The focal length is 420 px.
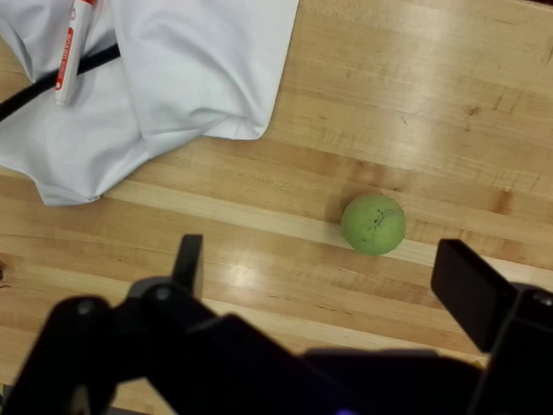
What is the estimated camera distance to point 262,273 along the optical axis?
1.674ft

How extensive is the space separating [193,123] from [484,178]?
319 millimetres

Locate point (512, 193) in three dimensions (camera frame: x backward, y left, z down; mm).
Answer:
(-485, -258, -15)

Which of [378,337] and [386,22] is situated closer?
[386,22]

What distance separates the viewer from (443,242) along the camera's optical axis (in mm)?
158

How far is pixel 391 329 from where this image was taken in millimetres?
542

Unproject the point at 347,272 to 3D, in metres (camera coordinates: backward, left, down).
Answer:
(-0.514, -0.084, 0.078)

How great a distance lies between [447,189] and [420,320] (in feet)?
0.56

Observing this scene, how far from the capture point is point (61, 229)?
47.7cm

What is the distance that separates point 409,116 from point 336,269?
7.51 inches

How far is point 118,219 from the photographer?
479 mm

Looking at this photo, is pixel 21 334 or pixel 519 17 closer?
pixel 519 17

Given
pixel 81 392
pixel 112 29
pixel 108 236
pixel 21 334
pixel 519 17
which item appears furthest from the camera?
pixel 21 334

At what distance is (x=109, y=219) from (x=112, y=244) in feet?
0.11

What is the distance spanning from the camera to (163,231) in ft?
1.60

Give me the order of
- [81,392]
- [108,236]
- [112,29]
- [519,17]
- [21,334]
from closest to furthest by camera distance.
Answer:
[81,392]
[112,29]
[519,17]
[108,236]
[21,334]

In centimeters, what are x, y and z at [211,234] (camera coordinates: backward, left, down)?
(-49.1, 7.6, 3.2)

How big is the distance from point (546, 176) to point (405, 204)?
150mm

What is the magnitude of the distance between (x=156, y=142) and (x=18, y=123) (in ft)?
0.46

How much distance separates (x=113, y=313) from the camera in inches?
4.26

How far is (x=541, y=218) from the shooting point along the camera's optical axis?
0.50 m

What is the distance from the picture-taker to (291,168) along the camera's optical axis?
46.8 cm

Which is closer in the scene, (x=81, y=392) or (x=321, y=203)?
(x=81, y=392)
